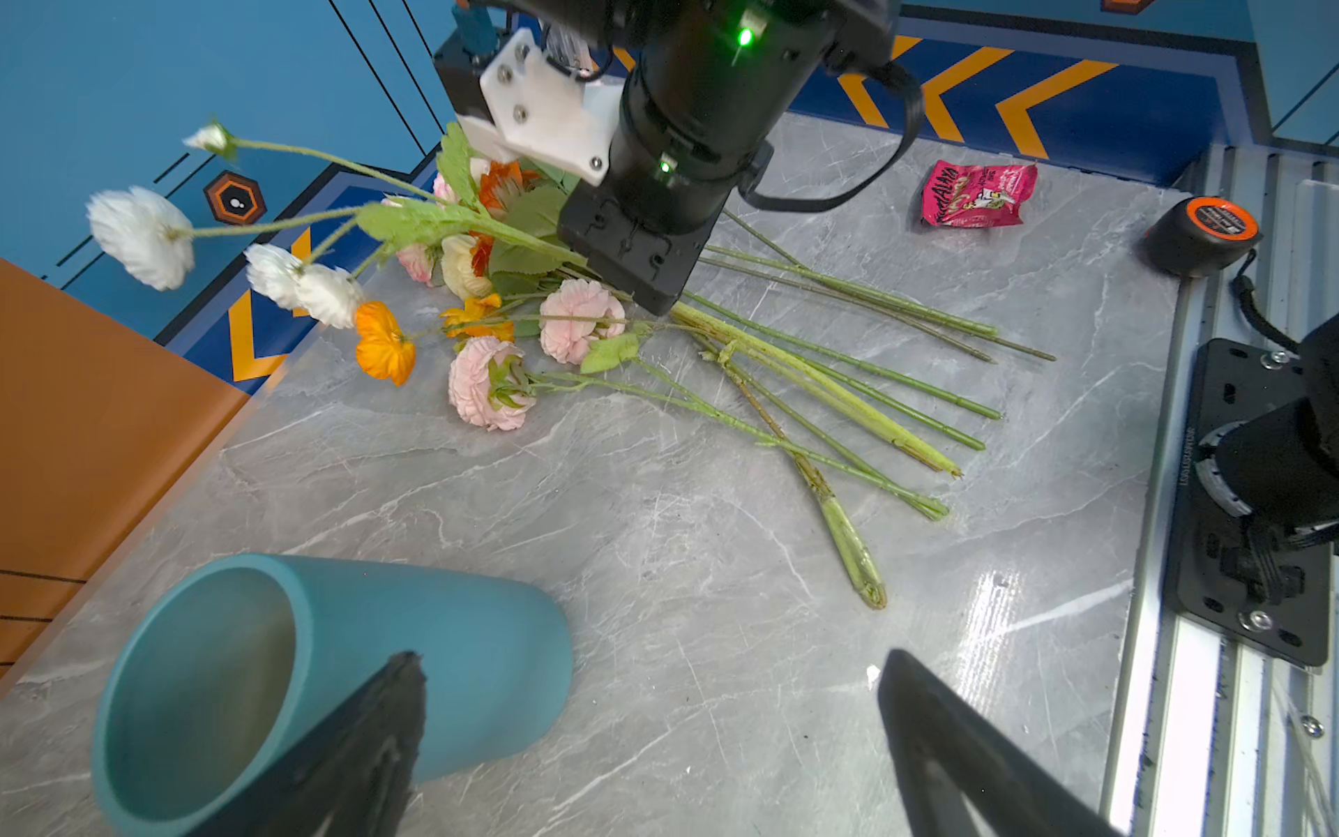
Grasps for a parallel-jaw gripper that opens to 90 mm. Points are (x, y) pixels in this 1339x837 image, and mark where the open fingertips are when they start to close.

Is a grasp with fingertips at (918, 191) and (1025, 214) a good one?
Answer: Yes

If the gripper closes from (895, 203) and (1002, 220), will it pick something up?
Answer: No

